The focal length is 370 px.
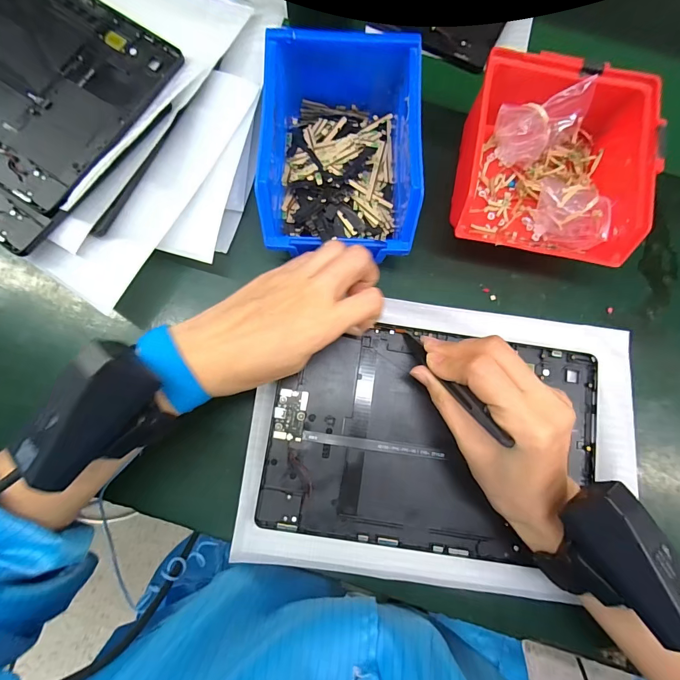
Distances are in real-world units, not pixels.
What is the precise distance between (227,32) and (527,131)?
24.2 cm

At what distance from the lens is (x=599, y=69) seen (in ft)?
0.84

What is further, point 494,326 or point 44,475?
point 494,326

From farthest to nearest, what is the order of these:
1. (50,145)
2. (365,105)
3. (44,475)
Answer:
(365,105) > (50,145) > (44,475)

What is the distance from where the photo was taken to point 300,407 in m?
0.27

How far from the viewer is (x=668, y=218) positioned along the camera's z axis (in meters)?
0.31

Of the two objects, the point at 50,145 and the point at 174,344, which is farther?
the point at 50,145

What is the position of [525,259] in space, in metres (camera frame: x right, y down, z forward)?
(0.150, -0.065, 0.295)

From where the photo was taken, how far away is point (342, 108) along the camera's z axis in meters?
0.30

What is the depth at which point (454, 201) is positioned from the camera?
0.959ft

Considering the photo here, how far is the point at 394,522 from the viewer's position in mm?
261

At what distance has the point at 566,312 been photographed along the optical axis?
0.29 m

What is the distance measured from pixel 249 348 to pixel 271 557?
0.16 m

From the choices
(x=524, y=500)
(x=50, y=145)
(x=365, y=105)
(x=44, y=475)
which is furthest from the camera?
(x=365, y=105)

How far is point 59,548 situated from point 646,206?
16.28 inches

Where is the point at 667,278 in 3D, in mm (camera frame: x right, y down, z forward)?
(268, -50, 300)

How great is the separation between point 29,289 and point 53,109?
0.14 m

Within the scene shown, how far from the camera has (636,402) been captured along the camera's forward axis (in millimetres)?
277

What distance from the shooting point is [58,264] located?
261 mm

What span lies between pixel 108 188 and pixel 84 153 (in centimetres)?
3.0

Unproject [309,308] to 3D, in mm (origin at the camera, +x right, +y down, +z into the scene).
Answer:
(-19, -19, 226)

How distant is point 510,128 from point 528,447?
0.24m

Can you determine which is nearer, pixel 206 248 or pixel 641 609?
pixel 641 609
